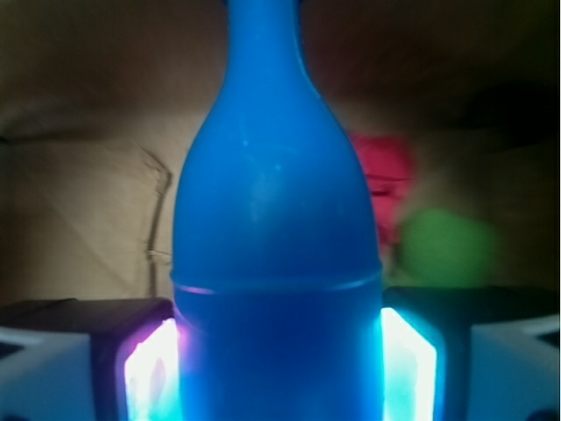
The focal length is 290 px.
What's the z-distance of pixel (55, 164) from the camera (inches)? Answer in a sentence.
The z-distance from the camera to pixel (55, 164) is 5.6 inches.
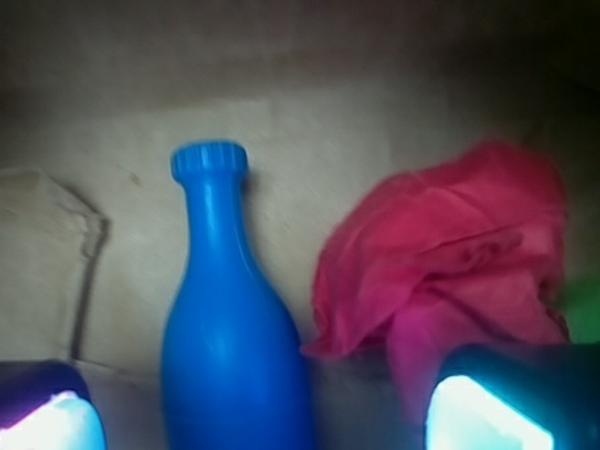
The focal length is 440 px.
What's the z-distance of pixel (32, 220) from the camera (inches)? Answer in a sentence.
The z-distance from the camera to pixel (32, 220) is 4.3 inches.
